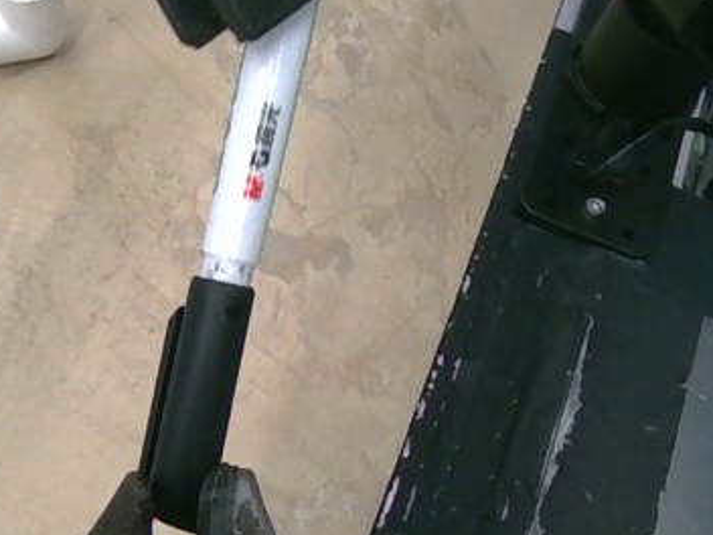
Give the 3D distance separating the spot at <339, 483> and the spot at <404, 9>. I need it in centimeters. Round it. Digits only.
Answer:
27
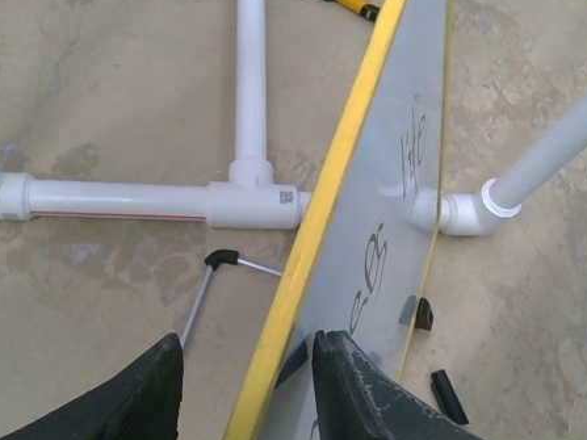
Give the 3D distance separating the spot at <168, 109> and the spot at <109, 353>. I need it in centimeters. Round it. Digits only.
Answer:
20
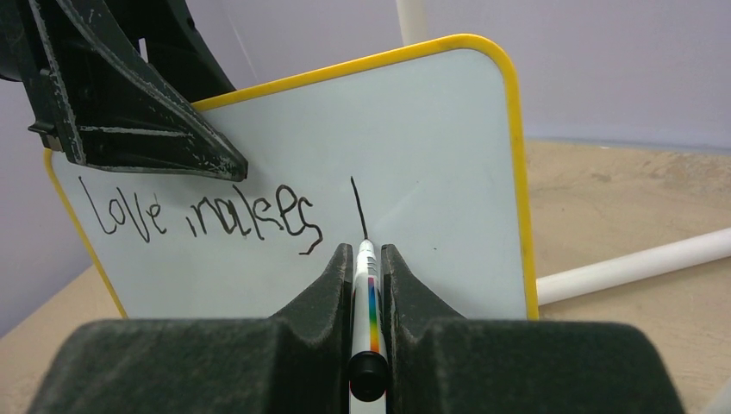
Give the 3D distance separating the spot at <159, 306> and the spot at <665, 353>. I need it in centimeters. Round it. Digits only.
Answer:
42
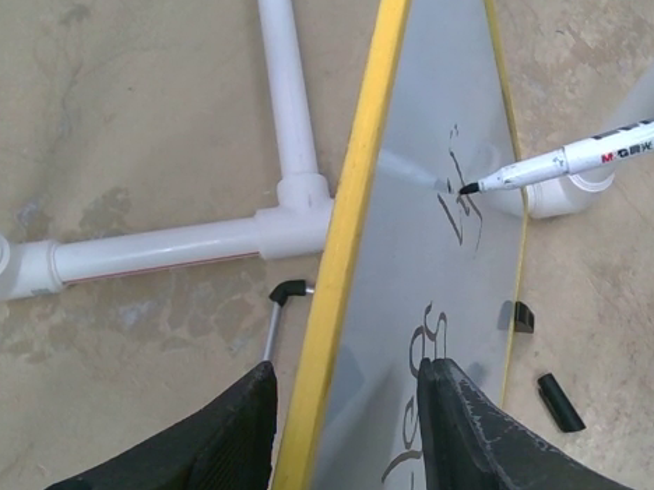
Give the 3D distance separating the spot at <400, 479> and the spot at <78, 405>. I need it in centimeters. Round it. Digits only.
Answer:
28
